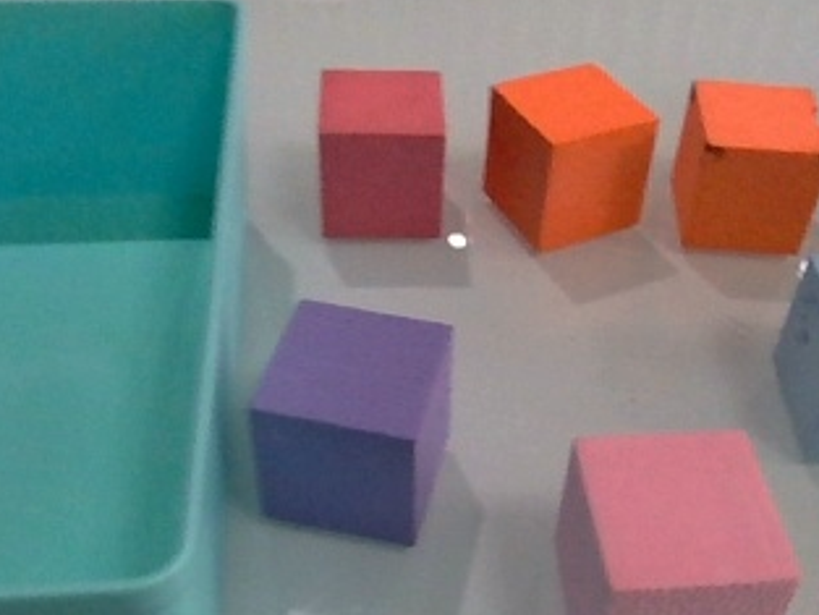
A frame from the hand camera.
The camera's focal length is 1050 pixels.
### Would a right-to-left scan of this photo reach the block at pixel (673, 553) before the pink cube at pixel (378, 116)?
yes

### After a 90-degree clockwise rotation of the image, is the block at pixel (673, 553) positioned below or above the pink cube at pixel (378, 116)?
below

